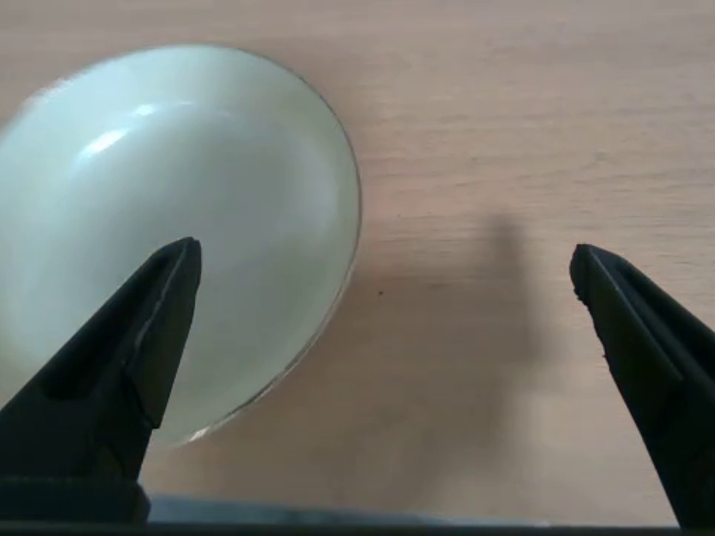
**Question:** Locate the dish with one point.
**Answer:** x=134, y=224

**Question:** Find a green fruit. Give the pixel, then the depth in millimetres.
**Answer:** No green fruit in view

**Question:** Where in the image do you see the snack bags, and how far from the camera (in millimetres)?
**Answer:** Not in the image

